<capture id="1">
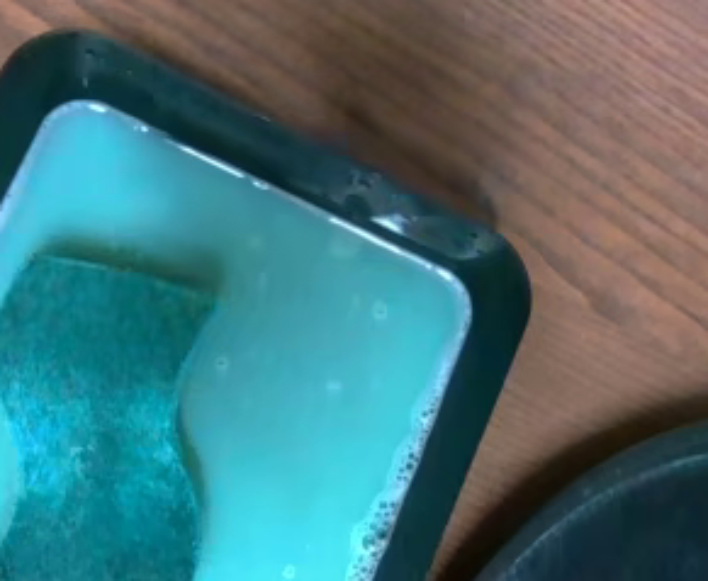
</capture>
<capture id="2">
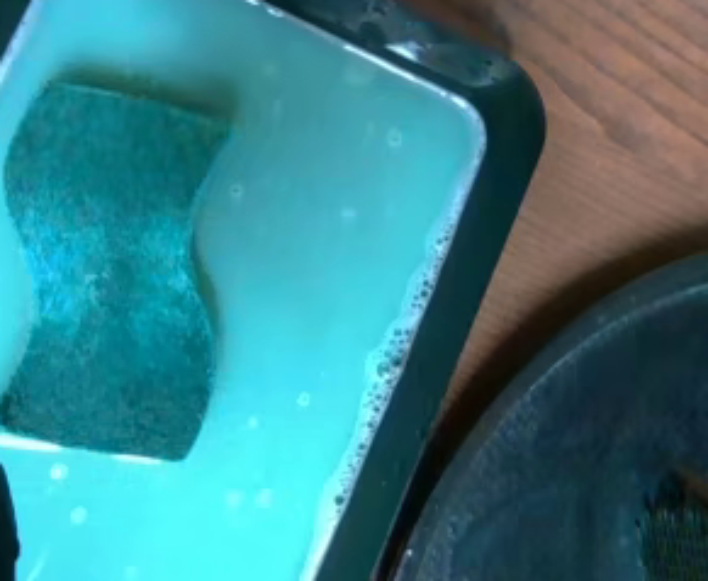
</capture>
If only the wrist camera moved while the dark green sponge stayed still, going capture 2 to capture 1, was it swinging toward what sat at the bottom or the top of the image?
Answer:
The top
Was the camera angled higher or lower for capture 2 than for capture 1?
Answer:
Lower
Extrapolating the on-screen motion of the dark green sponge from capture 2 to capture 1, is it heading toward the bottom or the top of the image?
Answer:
The bottom
